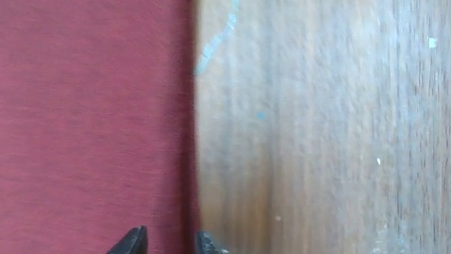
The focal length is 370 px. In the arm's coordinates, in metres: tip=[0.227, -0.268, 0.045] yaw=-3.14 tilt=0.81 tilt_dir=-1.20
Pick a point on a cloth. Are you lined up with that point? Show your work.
Cloth: pixel (39, 84)
Where the gripper would land if lowered vertically: (195, 223)
Gap right in the image ≈ -0.085 m
Gap up in the image ≈ 0.067 m
Image right, in the arm's axes = (cos(yaw), sin(yaw)) = (cos(-3.14), sin(-3.14)) = (-1.000, -0.002)
Image up, in the arm's axes = (-sin(yaw), cos(yaw)) = (0.002, -1.000)
Move = gap right * image right + gap up * image up = -0.085 * (-1.000, -0.002) + 0.067 * (0.002, -1.000) = (0.085, -0.067) m
Goal = tip + move = (0.227, -0.268) + (0.085, -0.067) = (0.312, -0.335) m
Distance to move = sqrt(0.085^2 + (-0.067)^2) = 0.108 m
Lined up (within 0.02 m)? 0.108 >= 0.02, so no
